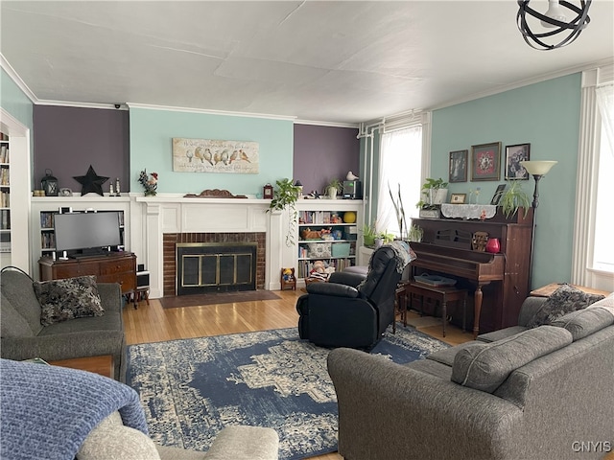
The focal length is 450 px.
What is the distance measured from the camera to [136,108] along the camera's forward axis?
610 centimetres

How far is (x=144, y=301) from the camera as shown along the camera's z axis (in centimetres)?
606

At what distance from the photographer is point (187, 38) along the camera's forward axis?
3.43m

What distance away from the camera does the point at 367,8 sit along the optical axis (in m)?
2.83

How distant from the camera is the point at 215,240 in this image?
6637 millimetres

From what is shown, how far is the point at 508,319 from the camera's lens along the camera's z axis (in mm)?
4543

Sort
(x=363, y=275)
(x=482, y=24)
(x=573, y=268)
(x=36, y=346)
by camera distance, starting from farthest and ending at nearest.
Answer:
1. (x=363, y=275)
2. (x=573, y=268)
3. (x=482, y=24)
4. (x=36, y=346)

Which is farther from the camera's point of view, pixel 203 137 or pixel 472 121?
pixel 203 137

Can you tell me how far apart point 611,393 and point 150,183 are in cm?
555

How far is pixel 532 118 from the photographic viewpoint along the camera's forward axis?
4582 millimetres

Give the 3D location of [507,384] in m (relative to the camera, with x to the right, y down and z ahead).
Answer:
(0.79, 0.61, 1.78)

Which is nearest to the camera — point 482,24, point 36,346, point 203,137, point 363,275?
point 36,346

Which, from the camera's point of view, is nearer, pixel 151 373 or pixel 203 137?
pixel 151 373

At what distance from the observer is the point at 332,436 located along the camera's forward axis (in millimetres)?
2691

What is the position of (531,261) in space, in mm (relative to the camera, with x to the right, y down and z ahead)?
(2201, 306, 4441)

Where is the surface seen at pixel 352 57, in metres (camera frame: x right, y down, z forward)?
(0.39, -1.48, 3.87)

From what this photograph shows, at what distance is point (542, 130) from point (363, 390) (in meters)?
3.60

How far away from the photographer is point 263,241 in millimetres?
6949

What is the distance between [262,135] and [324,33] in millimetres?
3639

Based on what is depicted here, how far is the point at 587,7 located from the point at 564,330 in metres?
1.38

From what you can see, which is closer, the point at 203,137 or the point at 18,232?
the point at 18,232

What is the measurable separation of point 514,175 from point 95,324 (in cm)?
422

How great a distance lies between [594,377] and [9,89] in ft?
17.5
